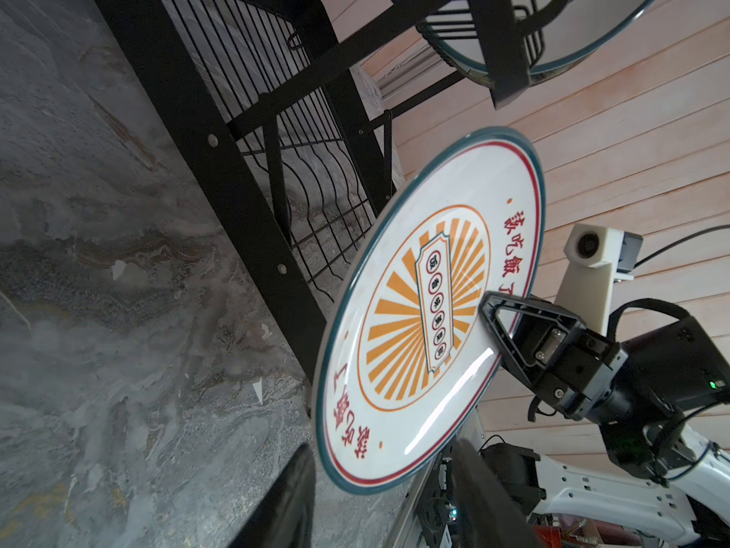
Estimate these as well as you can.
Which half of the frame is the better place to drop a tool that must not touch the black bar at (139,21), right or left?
right
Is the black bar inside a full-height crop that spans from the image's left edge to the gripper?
yes
